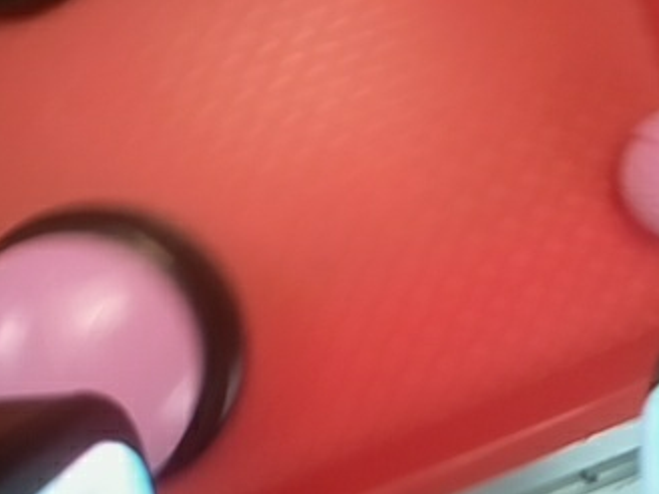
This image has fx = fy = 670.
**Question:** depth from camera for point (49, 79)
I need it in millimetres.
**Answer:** 204 mm

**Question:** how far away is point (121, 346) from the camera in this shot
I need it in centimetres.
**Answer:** 17.4 cm

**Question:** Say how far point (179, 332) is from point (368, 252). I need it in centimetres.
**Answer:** 6.3 cm

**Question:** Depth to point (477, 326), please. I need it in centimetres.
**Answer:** 21.0 cm

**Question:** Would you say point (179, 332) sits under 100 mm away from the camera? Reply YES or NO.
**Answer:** NO

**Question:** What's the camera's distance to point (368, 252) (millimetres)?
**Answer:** 208 mm

